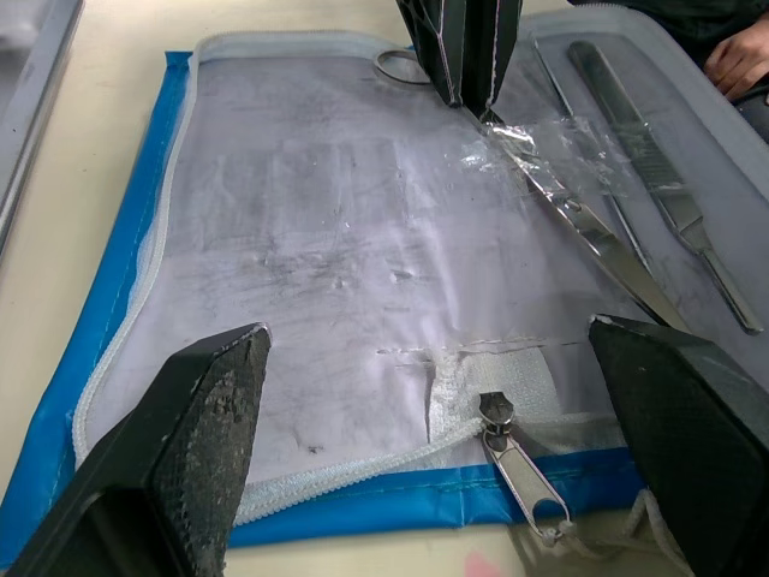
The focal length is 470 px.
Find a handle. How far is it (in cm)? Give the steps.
Pixel: (751, 325)
Endpoints: (704, 250), (757, 333)
Size in the image = √((757 - 704)² + (333 - 250)²) = 98 px
Real size ≈ 2.3 cm
Depth = focal length · real size / size in the image = 470 · 2.3 / 98 = 11.0 cm
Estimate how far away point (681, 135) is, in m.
0.143
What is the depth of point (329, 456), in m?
0.090
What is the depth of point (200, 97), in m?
0.156
